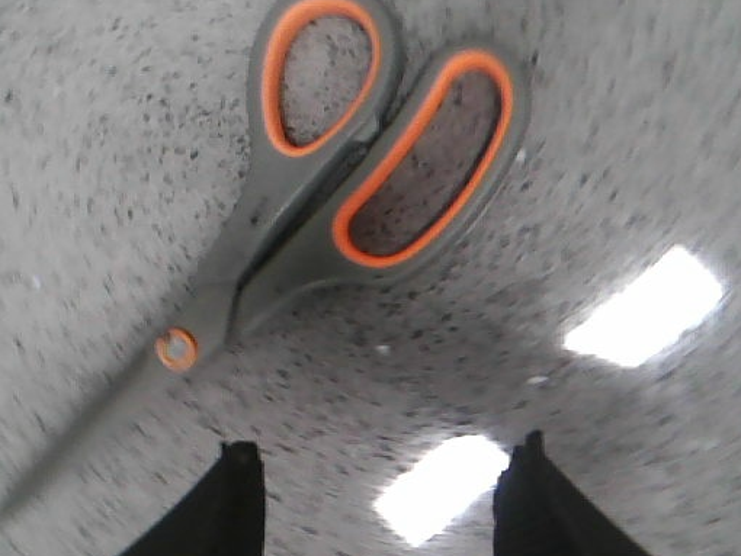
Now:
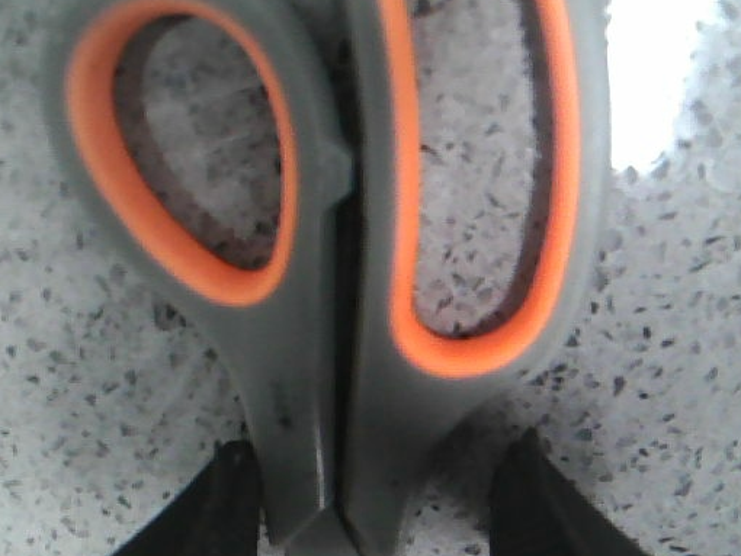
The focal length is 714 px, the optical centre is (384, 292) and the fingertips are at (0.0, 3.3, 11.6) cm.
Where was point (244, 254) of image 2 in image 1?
[298, 139]
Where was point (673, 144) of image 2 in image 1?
[515, 236]
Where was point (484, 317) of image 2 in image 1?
[381, 253]
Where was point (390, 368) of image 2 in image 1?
[320, 231]
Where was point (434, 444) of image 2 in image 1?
[311, 287]
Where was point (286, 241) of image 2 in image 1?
[321, 143]
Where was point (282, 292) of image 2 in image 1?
[300, 160]
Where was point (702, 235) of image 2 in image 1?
[502, 286]
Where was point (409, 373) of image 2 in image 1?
[327, 240]
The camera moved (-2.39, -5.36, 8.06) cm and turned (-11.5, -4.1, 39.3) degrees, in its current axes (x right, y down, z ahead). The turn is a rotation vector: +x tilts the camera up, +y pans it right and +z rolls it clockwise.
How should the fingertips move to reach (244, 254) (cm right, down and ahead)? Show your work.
Match in image 1: (298, 139)
Lens distortion: small
With the camera's turn undone = (298, 139) rotated by (11.5, 4.1, -39.3) degrees = (213, 73)
Parallax in y = 73 − 254 = -181 px
Pixels from centre = 73 − 292 = -219 px
Depth = (focal length × move down − pixels from centre × move ahead) ÷ parallax = (714 × (-5.36) − (-219) × 8.06) ÷ (-181) = (-3827.04 − (-1765.14)) ÷ (-181) = -2061.9 ÷ (-181) = 11.4 cm
Right of the camera = (x − centre x) × depth ÷ focal length = (244 − 384) × 11.4 ÷ 714 = -2.2 cm
Down from the camera = (y − centre y) × depth ÷ focal length = (254 − 292) × 11.4 ÷ 714 = -0.6 cm
Offset = (right, down, depth) − fingertips = (-2.2, -0.6, 11.4) − (0.0, 3.3, 11.6) = (-2.2, -3.9, -0.2) cm
Between the fingers? no
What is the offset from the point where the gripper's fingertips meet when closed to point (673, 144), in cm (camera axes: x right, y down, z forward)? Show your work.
Match in image 1: (515, 236)
Lens distortion: small
With the camera's turn undone = (515, 236) rotated by (11.5, 4.1, -39.3) degrees = (453, 3)
Parallax in x = 453 − 673 = -220 px
Pixels from centre = 453 − 384 = 69 px
Depth = (focal length × move right − pixels from centre × move ahead) ÷ parallax = (714 × (-2.39) − 69 × 8.06) ÷ (-220) = (-1706.46 − 556.14) ÷ (-220) = -2262.6 ÷ (-220) = 10.3 cm
Right of the camera = (x − centre x) × depth ÷ focal length = (673 − 384) × 10.3 ÷ 714 = 4.2 cm
Down from the camera = (y − centre y) × depth ÷ focal length = (144 − 292) × 10.3 ÷ 714 = -2.1 cm
Offset = (right, down, depth) − fingertips = (4.2, -2.1, 10.3) − (0.0, 3.3, 11.6) = (4.2, -5.4, -1.3) cm
Between the fingers? no
